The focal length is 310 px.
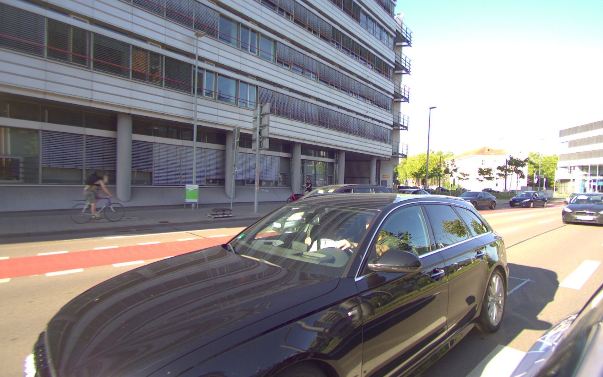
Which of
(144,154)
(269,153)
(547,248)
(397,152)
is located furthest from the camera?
(397,152)

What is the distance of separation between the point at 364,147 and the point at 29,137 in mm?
23931

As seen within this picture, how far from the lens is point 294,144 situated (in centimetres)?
2318

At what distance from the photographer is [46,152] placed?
504 inches

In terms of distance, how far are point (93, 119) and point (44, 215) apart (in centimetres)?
452

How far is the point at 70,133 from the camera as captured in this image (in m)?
13.4

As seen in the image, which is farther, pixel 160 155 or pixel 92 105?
pixel 160 155

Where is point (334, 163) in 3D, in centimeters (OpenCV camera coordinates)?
(331, -186, 2829)

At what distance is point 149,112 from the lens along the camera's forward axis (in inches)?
582

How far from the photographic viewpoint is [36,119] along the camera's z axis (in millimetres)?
12669

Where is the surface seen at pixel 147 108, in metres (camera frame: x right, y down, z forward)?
(-7.00, -3.41, 14.54)

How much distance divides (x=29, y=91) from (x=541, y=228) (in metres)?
20.0

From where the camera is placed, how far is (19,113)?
40.4 feet

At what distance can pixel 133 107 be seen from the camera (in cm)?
1423

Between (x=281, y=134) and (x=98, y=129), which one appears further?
(x=281, y=134)

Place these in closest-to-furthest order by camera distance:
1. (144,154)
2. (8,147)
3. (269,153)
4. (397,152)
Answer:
(8,147) < (144,154) < (269,153) < (397,152)

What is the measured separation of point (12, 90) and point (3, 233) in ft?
18.5

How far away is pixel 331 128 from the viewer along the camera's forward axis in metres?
25.2

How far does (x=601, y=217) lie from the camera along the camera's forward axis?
13492mm

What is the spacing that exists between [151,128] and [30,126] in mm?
4846

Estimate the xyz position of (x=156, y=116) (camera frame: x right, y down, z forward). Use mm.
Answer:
(-6813, -3173, 15025)

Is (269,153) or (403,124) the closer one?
(269,153)

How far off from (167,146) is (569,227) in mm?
18508
